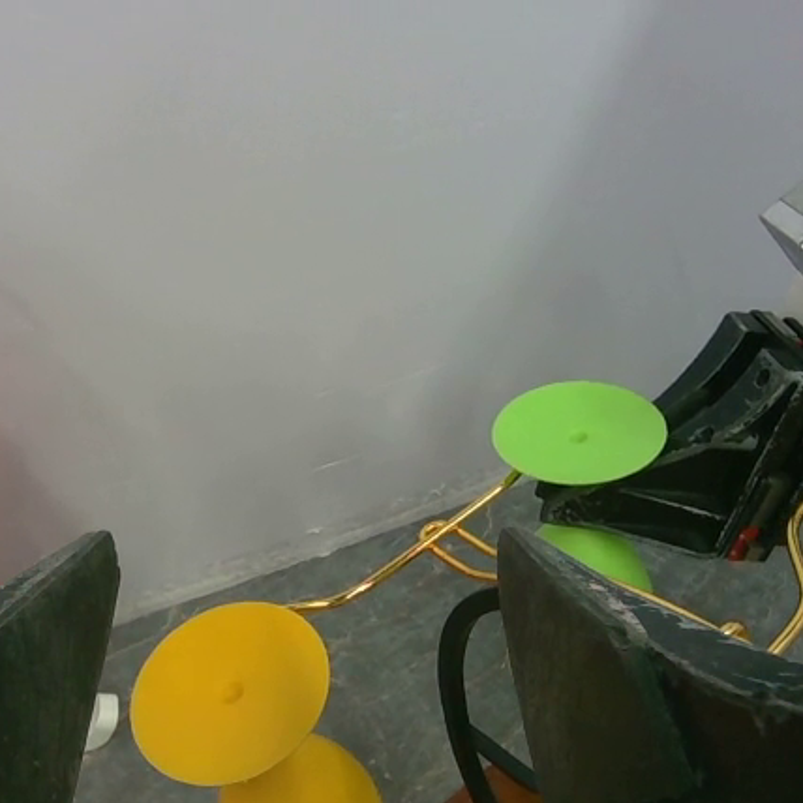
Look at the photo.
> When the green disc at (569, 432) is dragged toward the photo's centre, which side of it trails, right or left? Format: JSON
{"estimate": "right"}
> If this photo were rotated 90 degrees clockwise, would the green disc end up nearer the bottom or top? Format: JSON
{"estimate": "bottom"}
